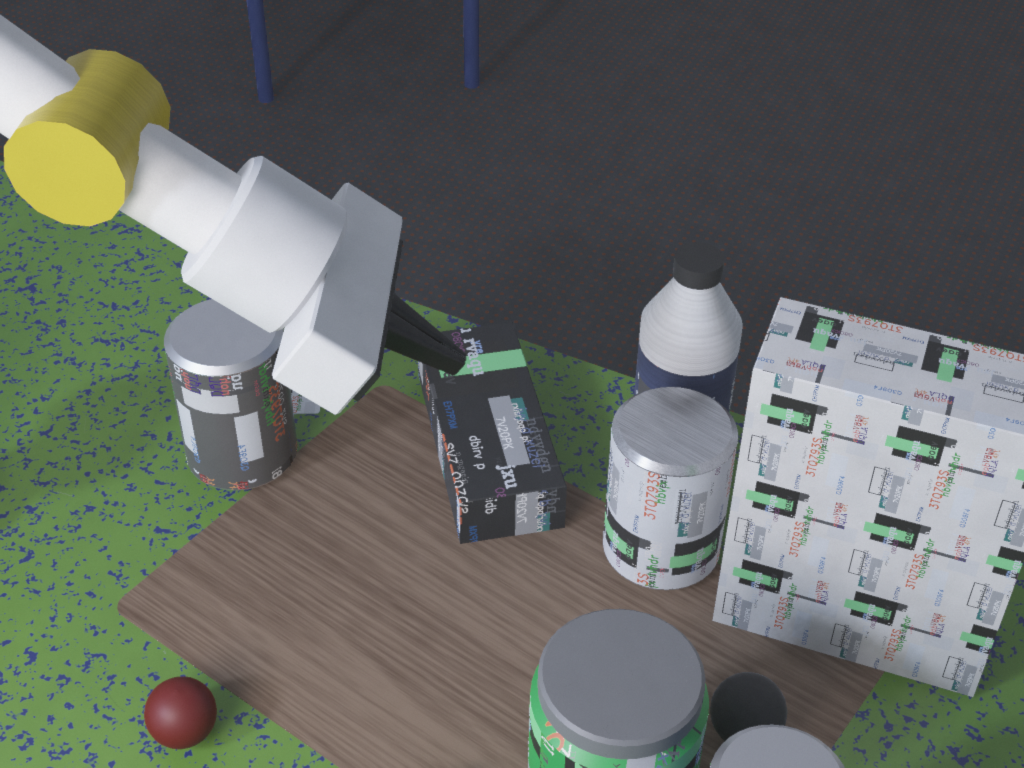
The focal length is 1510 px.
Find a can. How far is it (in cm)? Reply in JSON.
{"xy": [668, 487], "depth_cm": 86.6}
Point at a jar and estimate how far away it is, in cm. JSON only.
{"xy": [618, 695], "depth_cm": 72.9}
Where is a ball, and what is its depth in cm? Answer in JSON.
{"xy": [180, 712], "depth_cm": 82.2}
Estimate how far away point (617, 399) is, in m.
1.059
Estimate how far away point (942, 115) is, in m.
2.745
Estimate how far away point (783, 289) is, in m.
2.374
